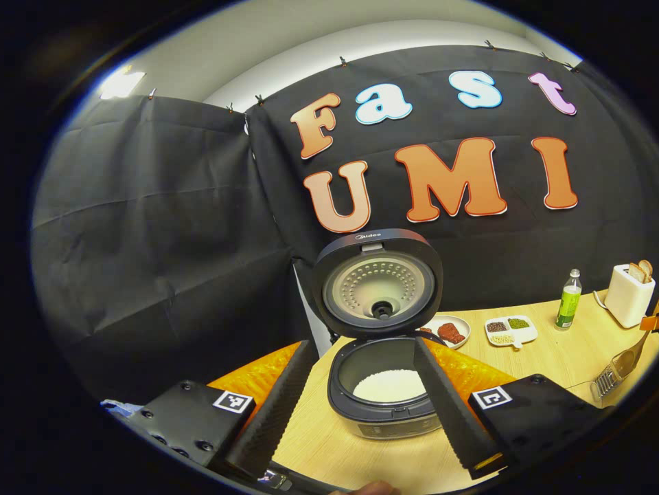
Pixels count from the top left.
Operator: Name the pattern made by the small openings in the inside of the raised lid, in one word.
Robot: Holes
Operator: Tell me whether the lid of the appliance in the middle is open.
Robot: Yes, it is open.
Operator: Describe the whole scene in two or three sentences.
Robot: A fisheye view shows two gripper fingers reaching toward an open rice cooker on a light wooden table. To the right of it are a plate of food, a divided dish, a green-labelled bottle and a white appliance. Behind the table, black cloth hangs with large colourful letters on it.
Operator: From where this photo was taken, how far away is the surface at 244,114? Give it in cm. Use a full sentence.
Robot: Relative to the camera, the surface at 244,114 sits at a depth of 107.2 centimetres.
